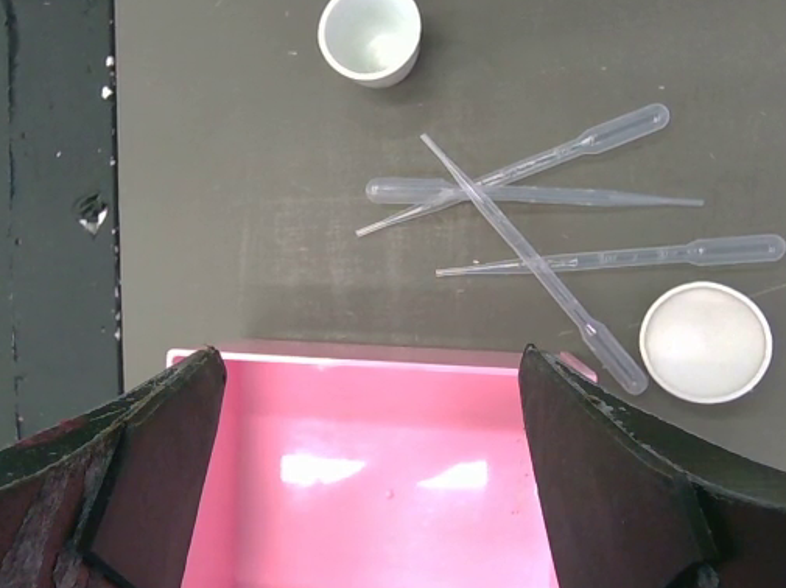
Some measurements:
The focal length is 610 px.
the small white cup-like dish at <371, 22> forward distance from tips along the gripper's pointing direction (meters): 0.198
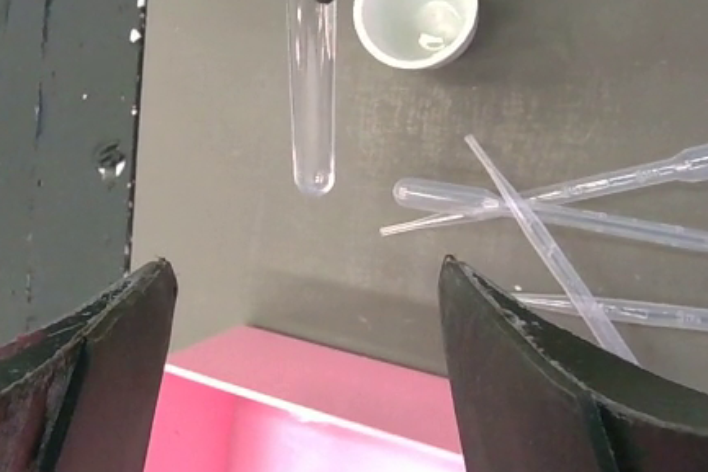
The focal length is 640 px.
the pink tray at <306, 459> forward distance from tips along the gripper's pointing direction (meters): 0.013
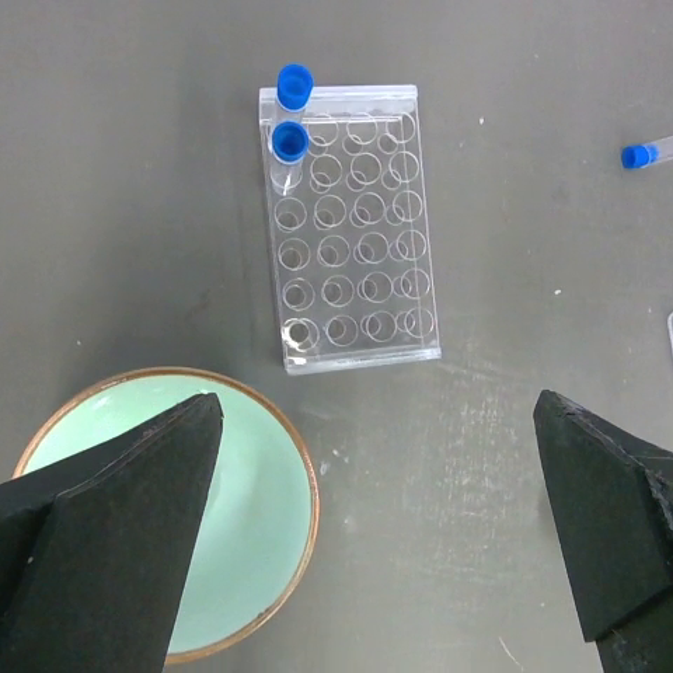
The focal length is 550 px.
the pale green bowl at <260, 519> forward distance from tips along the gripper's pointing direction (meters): 0.019
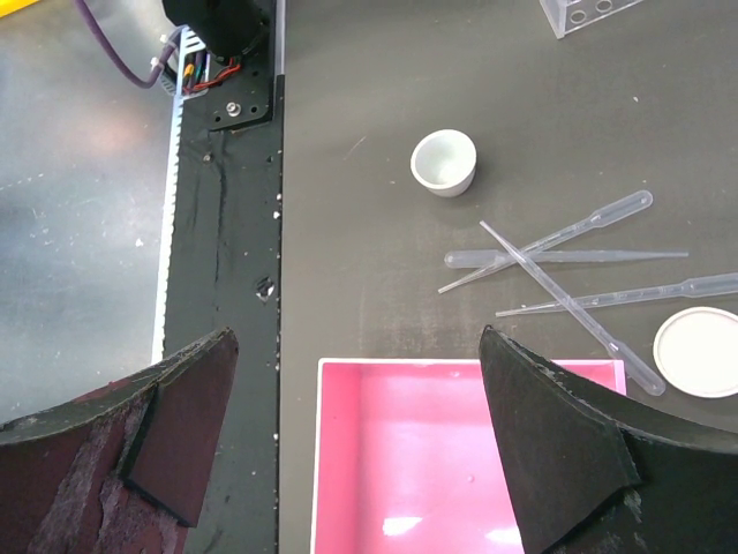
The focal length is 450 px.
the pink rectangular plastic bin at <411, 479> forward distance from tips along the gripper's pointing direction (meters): 0.014
